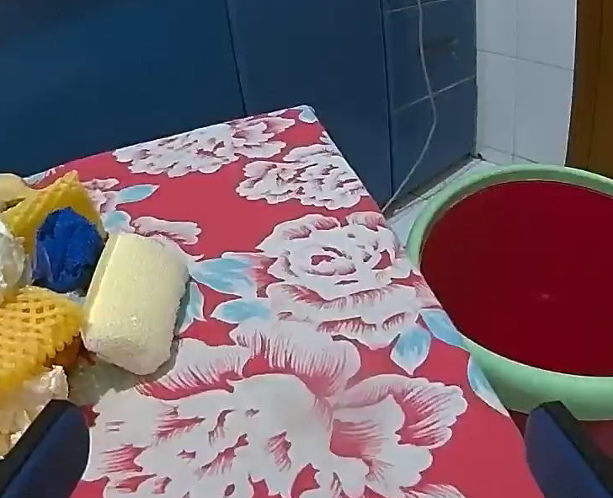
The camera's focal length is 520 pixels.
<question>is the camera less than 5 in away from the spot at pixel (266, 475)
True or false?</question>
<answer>False.</answer>
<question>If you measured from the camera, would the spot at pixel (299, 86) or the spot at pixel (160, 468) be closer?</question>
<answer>The spot at pixel (160, 468) is closer.</answer>
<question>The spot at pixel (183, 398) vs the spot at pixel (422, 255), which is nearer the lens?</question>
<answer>The spot at pixel (183, 398), I think.</answer>
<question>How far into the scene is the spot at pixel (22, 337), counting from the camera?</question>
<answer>About 8.3 in from the camera.</answer>
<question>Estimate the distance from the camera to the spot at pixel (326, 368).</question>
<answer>Maybe 9.7 in.</answer>
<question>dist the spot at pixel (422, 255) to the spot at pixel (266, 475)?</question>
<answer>It's about 7.8 in.</answer>
